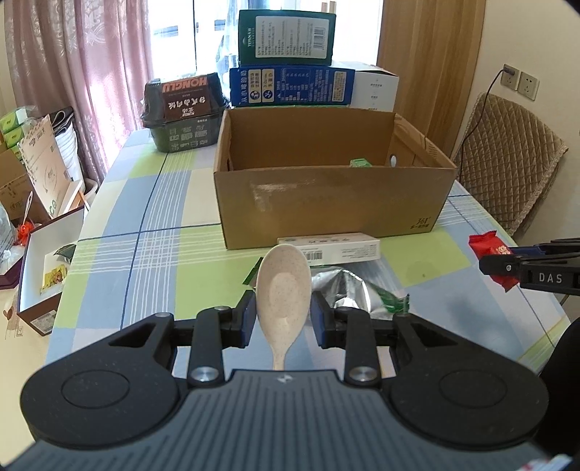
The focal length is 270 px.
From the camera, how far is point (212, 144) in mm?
601

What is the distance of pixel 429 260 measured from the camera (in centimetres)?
36.7

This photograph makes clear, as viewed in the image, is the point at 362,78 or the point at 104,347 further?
the point at 362,78

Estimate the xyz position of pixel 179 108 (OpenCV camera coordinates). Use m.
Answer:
(-0.221, -0.259, 0.498)

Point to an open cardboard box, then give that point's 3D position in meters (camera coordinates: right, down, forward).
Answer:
(326,203), at (0.053, -0.035, 0.334)

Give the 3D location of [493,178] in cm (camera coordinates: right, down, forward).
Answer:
(76.4, -19.2, 75.6)

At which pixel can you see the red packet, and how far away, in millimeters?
[489, 250], 202 millimeters

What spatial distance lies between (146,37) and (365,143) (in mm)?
1333

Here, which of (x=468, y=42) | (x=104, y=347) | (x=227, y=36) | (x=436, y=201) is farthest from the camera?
(x=227, y=36)

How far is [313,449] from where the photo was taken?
0.04m

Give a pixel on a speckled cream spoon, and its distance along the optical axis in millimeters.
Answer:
(283, 290), 157 millimeters

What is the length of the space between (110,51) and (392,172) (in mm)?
1596

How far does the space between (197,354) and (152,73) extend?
1611 mm

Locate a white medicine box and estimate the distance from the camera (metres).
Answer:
(330,248), 0.305 metres

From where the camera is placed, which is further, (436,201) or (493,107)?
(493,107)

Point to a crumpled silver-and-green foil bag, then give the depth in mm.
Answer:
(359, 290), 280 mm

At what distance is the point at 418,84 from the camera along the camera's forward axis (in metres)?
0.77

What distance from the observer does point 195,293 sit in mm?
319

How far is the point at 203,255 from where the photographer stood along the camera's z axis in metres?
0.36

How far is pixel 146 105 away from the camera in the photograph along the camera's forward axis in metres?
0.48

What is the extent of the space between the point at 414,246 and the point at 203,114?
0.49 m

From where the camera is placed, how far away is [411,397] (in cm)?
4.8
